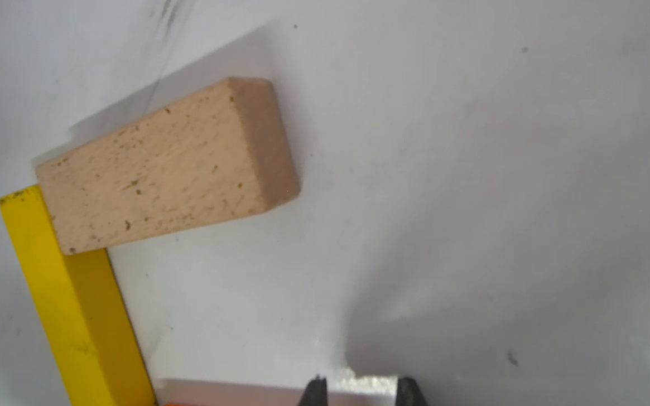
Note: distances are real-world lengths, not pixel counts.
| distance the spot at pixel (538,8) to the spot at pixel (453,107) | 21 millimetres |
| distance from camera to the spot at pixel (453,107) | 73 millimetres |
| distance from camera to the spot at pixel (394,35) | 75 millimetres |
